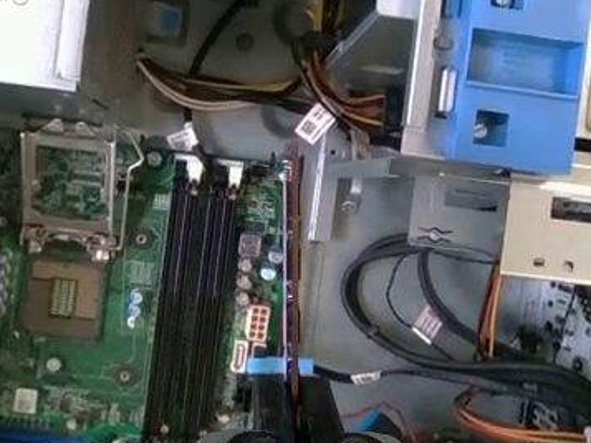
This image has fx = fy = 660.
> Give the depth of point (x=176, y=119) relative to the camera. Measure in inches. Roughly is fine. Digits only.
14
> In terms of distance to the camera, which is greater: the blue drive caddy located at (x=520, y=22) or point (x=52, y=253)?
point (x=52, y=253)
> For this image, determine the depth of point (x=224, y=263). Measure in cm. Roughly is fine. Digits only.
35
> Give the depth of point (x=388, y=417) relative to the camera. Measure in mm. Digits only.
344
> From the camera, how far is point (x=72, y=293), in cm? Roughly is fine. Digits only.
34
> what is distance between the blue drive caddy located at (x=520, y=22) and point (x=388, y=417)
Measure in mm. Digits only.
215
